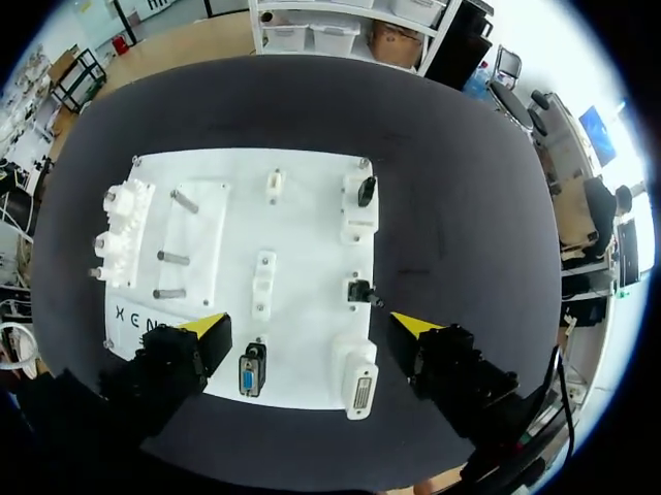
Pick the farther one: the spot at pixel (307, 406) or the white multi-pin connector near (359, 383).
The spot at pixel (307, 406) is further away.
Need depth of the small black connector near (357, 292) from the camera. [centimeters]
I'd estimate 16.2 cm.
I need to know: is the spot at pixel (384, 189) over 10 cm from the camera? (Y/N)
Y.
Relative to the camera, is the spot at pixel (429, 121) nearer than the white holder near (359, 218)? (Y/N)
N.
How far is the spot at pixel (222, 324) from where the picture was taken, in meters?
I'd say 0.092 m.
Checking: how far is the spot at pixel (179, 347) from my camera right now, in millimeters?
59 mm from the camera.
